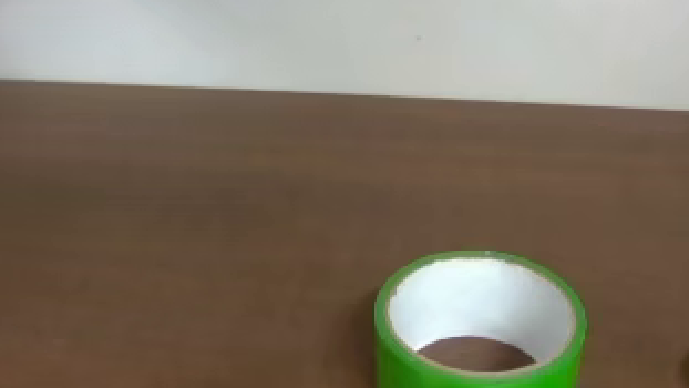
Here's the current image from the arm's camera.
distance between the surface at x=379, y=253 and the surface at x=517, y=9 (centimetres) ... 26.4
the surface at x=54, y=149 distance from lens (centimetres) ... 56.6
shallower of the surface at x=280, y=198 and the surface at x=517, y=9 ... surface at x=280, y=198
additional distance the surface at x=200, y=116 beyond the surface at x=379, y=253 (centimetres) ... 18.3
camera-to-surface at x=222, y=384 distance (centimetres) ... 33.9
